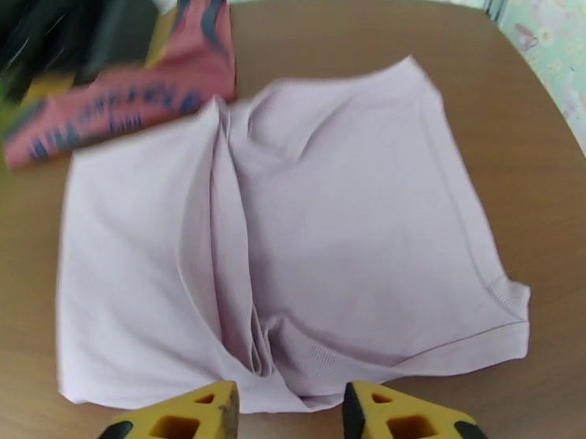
lateral gap from the gripper to the fabric at pixel (291, 242) - Left: 0.9 cm.
the fabric at pixel (291, 242) approach-axis distance ahead of gripper - 15.1 cm.
